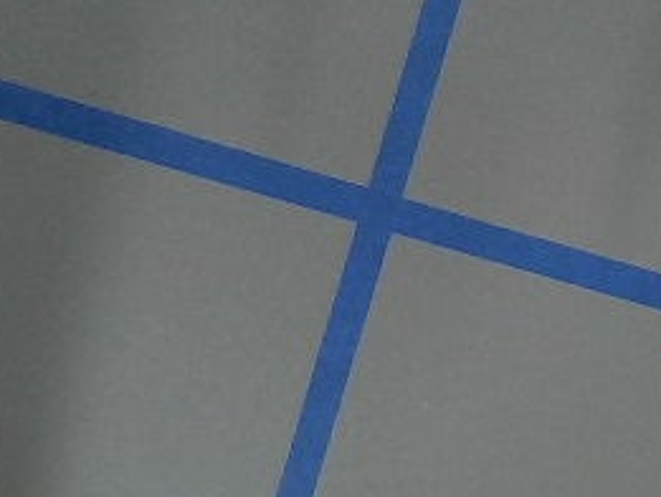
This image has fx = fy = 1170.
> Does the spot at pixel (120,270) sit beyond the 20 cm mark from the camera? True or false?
true
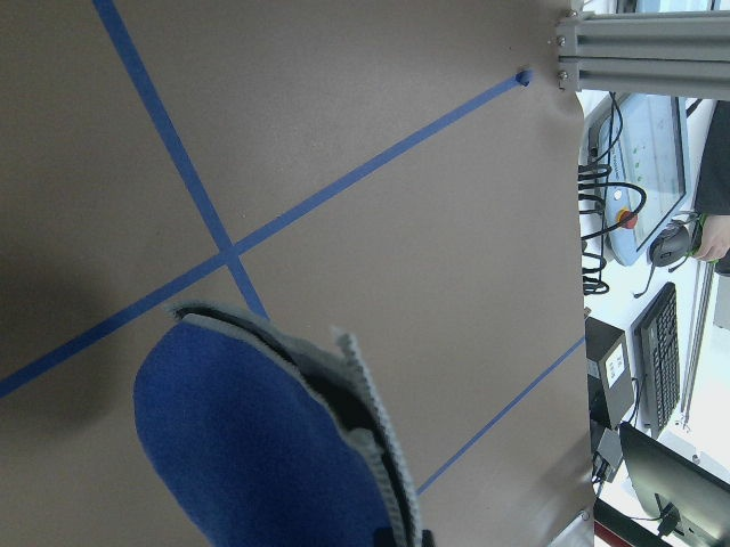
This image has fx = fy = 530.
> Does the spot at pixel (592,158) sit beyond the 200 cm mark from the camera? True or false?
false
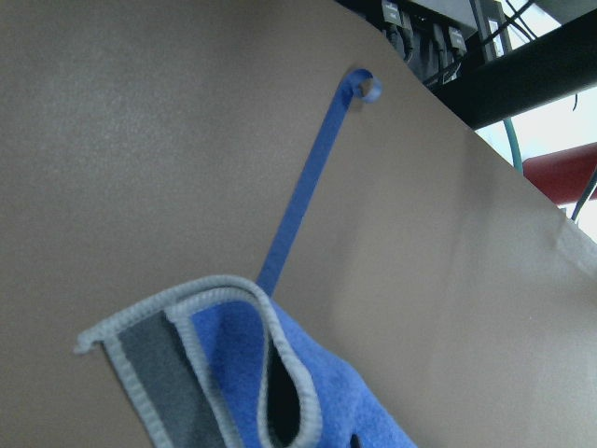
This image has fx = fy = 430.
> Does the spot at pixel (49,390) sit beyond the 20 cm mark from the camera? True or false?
false
